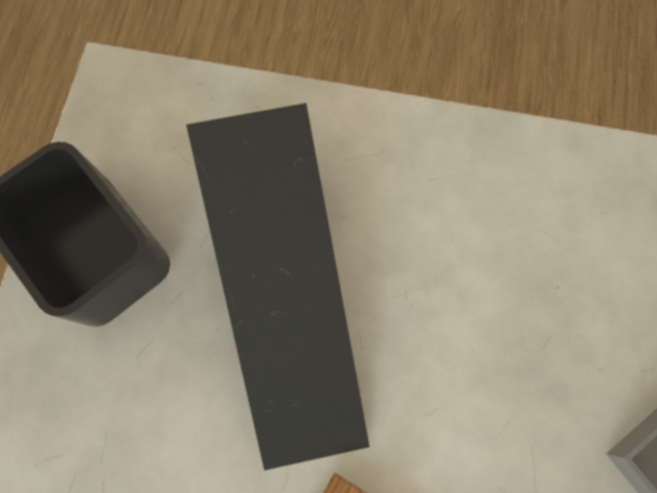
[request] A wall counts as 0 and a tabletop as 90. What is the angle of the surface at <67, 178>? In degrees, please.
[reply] Roughly 0 degrees
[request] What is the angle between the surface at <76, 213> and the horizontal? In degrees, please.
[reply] Roughly 0 degrees
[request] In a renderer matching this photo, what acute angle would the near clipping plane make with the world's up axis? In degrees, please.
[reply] Roughly 74 degrees
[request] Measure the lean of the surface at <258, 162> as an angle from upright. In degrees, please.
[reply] Roughly 65 degrees
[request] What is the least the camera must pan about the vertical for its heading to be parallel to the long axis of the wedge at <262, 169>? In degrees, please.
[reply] Roughly 14 degrees
